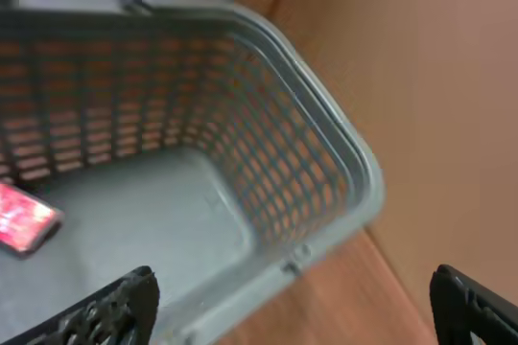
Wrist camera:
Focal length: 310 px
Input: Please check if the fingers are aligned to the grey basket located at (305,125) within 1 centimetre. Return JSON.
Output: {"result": false}
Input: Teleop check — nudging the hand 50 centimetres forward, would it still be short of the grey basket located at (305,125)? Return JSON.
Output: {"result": false}
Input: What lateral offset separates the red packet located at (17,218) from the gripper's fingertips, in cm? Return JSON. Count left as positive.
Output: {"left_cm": 31.8}
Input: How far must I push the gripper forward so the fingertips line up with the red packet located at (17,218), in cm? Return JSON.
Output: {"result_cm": 22.2}
